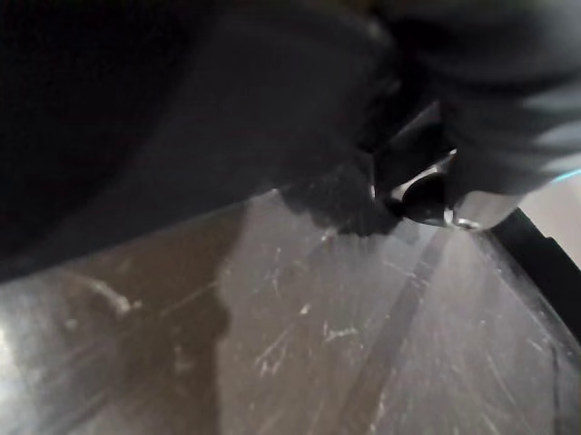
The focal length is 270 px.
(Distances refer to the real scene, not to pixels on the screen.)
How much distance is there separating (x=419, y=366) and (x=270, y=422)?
58 mm

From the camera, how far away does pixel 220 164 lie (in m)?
0.066

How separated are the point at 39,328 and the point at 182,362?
0.024 meters

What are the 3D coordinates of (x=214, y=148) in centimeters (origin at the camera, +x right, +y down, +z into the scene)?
(-1.9, -1.7, 6.2)

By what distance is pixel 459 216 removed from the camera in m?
0.091

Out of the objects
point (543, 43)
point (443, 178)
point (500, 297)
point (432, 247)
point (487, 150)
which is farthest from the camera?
point (500, 297)

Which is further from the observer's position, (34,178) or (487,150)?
(487,150)

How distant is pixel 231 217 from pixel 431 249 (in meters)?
0.104

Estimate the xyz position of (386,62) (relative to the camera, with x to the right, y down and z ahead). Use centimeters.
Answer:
(2.1, -3.9, 6.7)

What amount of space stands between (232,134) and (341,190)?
5.9cm

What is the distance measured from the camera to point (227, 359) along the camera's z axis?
6.0 cm

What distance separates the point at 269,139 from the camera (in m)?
0.071

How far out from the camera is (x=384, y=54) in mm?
64

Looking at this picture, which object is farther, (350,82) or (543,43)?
(350,82)

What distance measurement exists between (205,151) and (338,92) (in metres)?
0.037

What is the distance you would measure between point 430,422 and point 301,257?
6.5 cm

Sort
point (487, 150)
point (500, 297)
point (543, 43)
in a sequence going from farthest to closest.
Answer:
point (500, 297) → point (487, 150) → point (543, 43)

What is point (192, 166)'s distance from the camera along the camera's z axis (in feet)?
0.201

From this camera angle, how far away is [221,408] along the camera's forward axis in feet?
0.182

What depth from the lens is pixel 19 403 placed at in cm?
4.0

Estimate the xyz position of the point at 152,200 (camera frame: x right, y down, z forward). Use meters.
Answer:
(-0.032, -0.005, 0.061)

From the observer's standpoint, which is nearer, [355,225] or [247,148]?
[247,148]

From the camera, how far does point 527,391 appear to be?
0.126 metres
